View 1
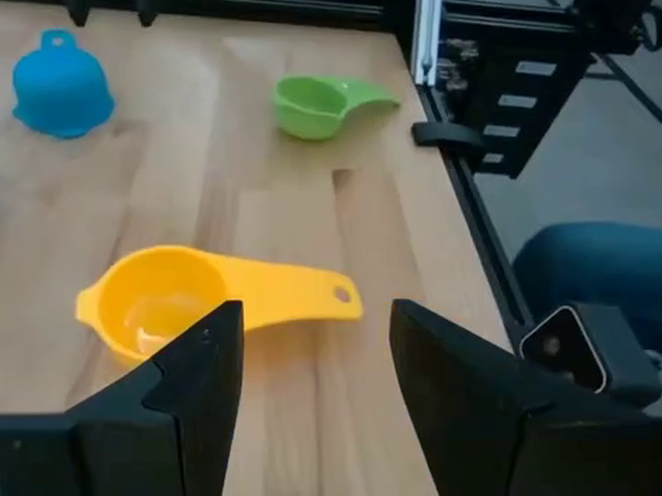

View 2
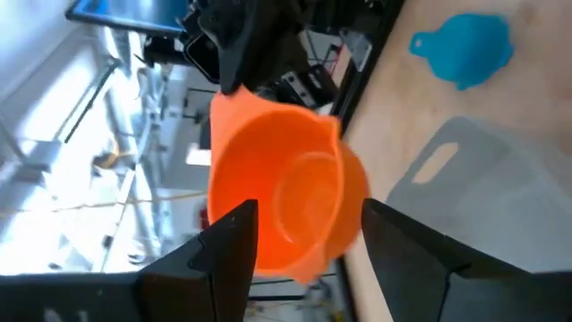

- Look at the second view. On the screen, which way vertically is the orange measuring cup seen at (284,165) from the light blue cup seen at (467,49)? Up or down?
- down
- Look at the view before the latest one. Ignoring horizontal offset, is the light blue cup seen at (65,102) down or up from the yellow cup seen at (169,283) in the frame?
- up
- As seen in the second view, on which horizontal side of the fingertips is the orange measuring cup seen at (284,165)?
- left
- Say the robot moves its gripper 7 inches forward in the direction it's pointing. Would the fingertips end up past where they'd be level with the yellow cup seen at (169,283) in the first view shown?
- yep
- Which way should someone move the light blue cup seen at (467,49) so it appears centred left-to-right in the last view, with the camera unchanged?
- left
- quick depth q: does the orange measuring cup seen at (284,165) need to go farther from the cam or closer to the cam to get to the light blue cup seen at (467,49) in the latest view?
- farther
